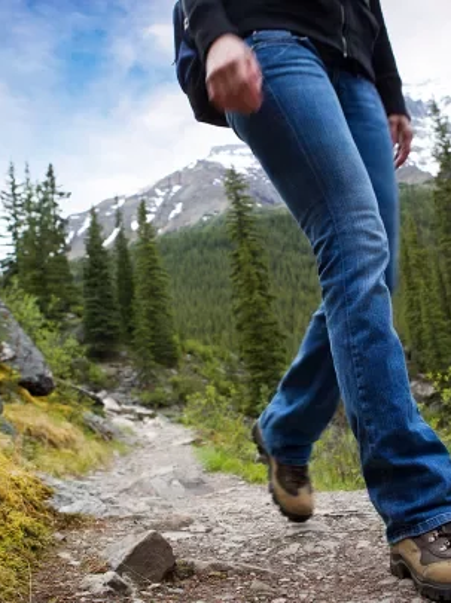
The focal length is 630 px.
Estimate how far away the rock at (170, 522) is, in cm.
329.7
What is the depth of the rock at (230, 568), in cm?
224.0
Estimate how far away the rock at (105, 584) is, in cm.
193.6
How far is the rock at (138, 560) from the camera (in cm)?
211.5
